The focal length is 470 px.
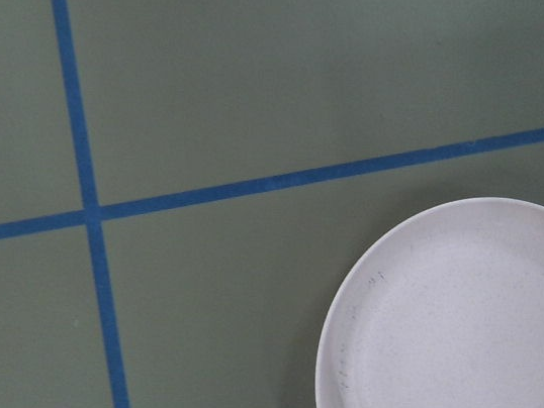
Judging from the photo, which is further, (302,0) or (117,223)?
(302,0)

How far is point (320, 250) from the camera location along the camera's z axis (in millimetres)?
318

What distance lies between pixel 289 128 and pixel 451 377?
201 mm

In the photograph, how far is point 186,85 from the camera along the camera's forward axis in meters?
0.32

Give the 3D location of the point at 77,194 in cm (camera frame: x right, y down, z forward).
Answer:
(-12.7, -0.6, 30.5)

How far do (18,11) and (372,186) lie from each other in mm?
263

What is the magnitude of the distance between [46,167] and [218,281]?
135 millimetres

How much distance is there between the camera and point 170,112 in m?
0.31

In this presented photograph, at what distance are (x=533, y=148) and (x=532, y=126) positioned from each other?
16 millimetres

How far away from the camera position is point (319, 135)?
1.057 ft

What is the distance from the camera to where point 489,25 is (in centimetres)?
33.9

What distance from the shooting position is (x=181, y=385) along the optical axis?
11.93 inches

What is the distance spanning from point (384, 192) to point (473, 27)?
0.444ft

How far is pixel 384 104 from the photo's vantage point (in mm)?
328

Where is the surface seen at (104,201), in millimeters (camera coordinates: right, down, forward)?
(-109, -2, 306)

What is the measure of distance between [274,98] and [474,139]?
143 millimetres

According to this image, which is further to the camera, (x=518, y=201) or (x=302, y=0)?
(x=302, y=0)

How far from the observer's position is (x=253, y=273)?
1.024ft

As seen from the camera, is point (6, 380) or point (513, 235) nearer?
point (6, 380)

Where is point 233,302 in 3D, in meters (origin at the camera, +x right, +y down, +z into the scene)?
(-0.026, 0.065, 0.310)

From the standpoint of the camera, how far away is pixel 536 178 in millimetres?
335
